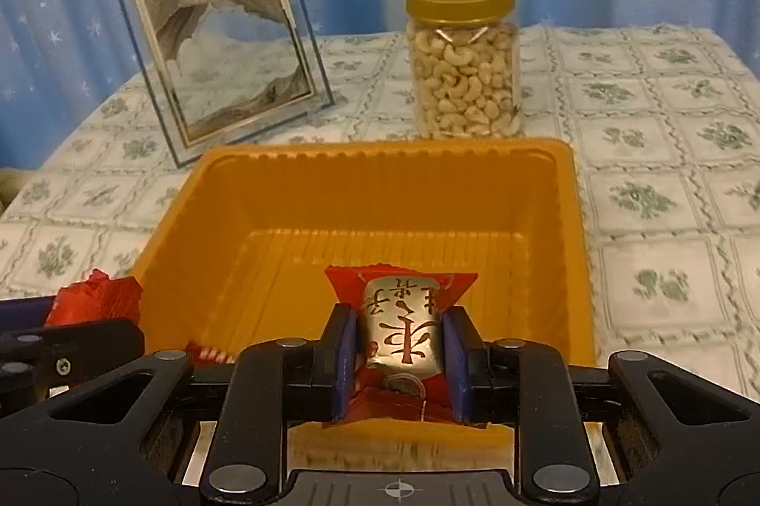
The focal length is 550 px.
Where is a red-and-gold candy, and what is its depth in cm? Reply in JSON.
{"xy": [404, 326], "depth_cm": 13.1}
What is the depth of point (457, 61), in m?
0.437
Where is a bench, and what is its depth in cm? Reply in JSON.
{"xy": [733, 193], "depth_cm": 38.6}
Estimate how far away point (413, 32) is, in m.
0.454
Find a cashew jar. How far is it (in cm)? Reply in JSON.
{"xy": [463, 60], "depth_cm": 43.5}
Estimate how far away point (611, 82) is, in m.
0.548
